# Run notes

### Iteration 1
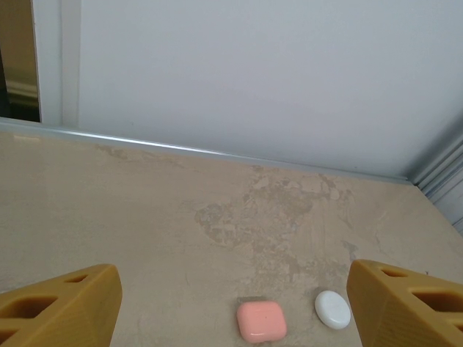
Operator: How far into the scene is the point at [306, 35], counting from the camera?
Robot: About 526 mm
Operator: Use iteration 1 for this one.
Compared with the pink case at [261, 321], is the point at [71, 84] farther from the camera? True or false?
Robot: True

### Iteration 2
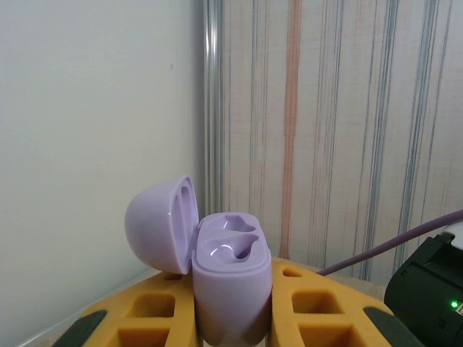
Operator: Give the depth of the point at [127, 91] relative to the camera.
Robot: About 700 mm

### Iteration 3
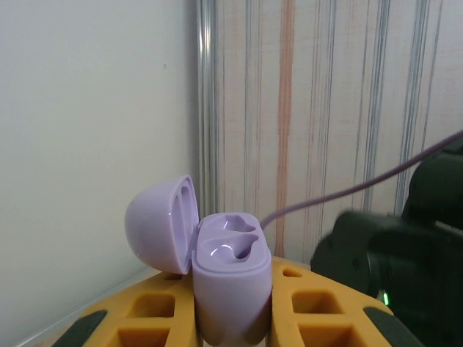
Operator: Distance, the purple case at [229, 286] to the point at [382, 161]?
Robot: About 726 mm
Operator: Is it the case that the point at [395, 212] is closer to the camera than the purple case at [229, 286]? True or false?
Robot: False
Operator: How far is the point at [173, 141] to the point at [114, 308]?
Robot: About 842 mm
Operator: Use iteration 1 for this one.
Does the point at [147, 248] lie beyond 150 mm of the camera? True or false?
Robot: True
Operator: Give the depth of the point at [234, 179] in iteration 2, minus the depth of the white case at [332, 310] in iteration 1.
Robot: 529 mm

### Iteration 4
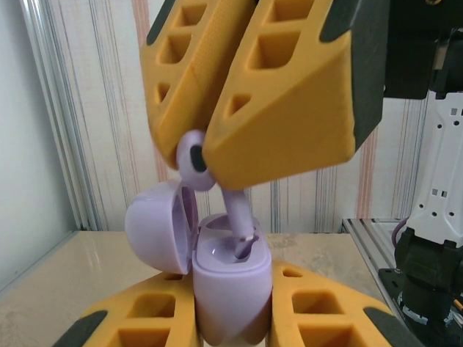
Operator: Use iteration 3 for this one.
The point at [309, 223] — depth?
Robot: About 806 mm
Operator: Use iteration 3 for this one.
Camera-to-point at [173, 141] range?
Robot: About 882 mm
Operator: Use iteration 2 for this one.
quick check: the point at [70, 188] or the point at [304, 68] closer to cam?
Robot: The point at [70, 188]
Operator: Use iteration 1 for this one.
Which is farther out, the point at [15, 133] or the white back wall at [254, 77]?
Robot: The white back wall at [254, 77]
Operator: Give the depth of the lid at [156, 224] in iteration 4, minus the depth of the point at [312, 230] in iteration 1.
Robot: -448 mm
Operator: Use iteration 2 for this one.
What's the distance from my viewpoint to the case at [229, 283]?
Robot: About 64 mm
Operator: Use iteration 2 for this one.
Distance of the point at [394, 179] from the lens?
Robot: About 682 mm
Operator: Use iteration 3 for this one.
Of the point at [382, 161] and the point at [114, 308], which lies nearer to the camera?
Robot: The point at [114, 308]
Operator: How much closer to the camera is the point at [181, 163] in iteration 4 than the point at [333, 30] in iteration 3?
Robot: 625 mm
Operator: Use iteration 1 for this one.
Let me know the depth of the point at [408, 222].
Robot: About 644 mm
